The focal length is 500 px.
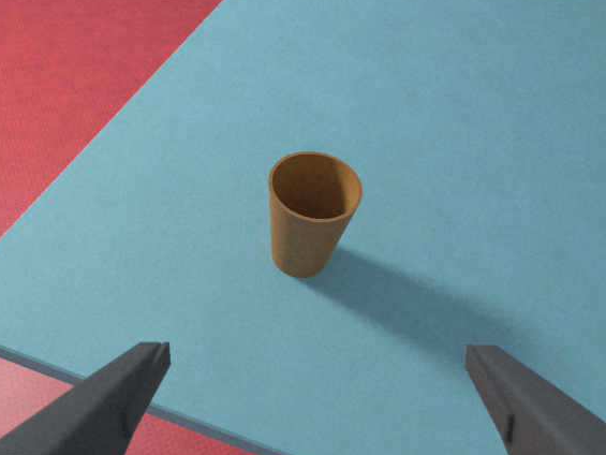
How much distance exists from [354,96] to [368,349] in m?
0.348

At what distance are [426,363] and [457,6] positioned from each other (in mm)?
656

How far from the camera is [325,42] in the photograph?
70.7 centimetres

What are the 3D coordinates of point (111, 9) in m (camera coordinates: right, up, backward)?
(-0.758, 0.863, -1.982)

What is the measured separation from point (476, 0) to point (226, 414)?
80.7 cm

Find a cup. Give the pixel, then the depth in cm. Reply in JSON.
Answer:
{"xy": [314, 197], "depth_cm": 45.4}

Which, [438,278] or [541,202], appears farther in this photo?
[541,202]

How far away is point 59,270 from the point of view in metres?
0.429

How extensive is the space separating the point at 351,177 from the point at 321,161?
31 mm

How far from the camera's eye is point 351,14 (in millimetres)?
765

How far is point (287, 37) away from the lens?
701 mm

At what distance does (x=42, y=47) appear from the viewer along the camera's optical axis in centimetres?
177.4

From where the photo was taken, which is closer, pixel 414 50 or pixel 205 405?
pixel 205 405

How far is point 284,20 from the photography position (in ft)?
2.381

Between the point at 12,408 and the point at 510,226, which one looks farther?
the point at 12,408

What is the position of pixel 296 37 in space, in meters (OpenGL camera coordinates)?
(-0.009, 0.270, -0.704)

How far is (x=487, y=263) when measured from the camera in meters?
0.500

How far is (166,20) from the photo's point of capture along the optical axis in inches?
78.27
